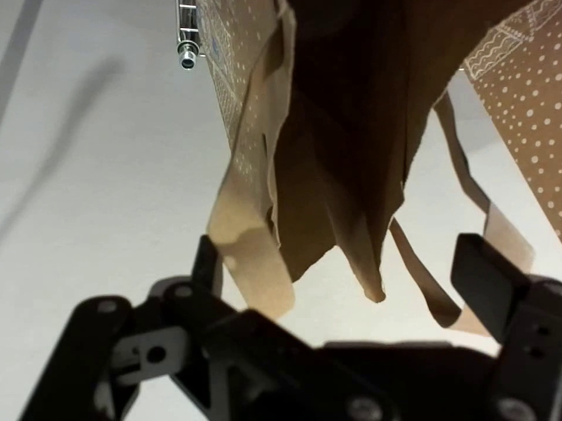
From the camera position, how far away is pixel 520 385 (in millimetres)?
75

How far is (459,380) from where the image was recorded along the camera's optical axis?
8.8cm

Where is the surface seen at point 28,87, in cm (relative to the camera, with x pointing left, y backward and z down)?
(40.0, -66.4, -19.6)

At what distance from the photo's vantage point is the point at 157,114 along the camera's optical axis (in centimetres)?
66.6

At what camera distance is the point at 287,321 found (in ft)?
1.651

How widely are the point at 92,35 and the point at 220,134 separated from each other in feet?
1.064

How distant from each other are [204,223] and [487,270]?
18.09 inches

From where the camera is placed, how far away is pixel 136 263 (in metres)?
0.523

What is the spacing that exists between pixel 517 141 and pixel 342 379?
1.135 ft

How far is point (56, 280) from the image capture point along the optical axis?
497mm

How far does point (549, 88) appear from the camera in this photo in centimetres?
33.7

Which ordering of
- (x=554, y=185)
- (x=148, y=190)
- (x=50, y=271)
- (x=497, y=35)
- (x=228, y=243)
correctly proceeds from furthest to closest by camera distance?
(x=148, y=190) → (x=50, y=271) → (x=497, y=35) → (x=554, y=185) → (x=228, y=243)

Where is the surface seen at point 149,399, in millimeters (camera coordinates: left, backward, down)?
(137, -442, 198)

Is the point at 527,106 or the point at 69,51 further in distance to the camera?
the point at 69,51

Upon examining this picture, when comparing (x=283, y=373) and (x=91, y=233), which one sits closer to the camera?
(x=283, y=373)

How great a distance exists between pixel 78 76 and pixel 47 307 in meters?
0.400

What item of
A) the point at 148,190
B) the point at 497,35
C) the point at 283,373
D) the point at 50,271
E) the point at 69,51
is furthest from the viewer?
the point at 69,51

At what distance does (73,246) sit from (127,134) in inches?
7.74

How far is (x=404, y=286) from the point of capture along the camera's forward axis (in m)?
0.546

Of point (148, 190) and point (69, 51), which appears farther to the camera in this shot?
point (69, 51)

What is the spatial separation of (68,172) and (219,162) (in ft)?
0.686

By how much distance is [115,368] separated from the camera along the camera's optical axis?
96mm

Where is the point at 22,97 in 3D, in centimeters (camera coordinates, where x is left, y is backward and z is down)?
(40.1, -65.0, -17.5)
